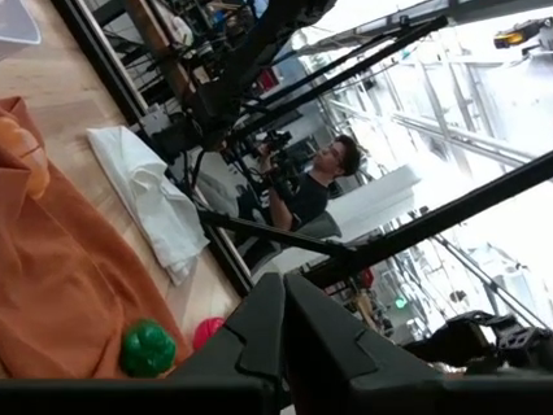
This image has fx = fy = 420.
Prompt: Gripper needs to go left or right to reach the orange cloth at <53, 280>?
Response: Should be left.

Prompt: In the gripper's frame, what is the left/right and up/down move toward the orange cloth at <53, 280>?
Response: Move the gripper 164 millimetres left and 99 millimetres down.

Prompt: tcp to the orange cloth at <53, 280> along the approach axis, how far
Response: 194 millimetres forward.

